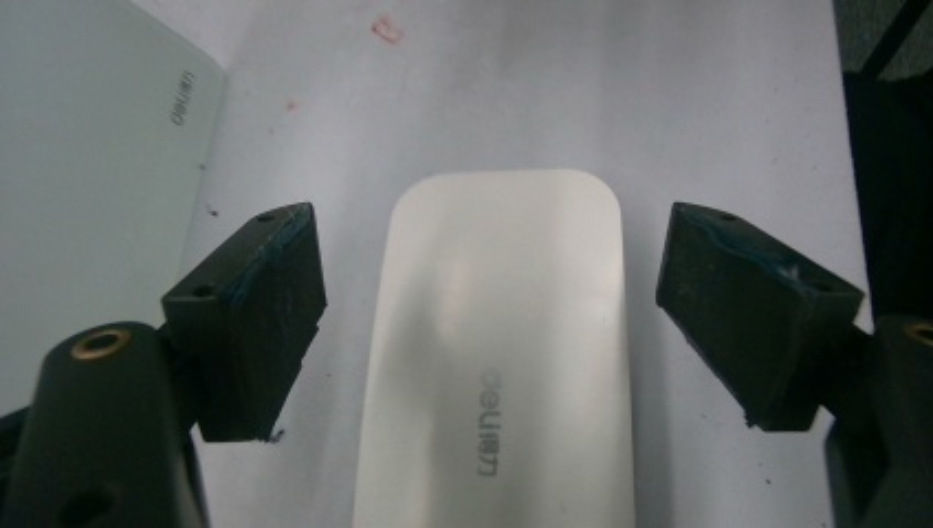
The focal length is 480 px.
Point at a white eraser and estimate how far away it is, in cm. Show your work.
Position in the image: (496, 353)
Opposite edges: (370, 348), (626, 348)
Span in pixels = 626 - 370 = 256 px
Actual span ≈ 6.0 cm
Depth = focal length * actual span / span in pixels = 480 * 6.0 / 256 = 11.2 cm
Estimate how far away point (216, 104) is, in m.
0.18
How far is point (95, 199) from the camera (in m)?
0.14
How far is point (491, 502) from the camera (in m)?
0.10
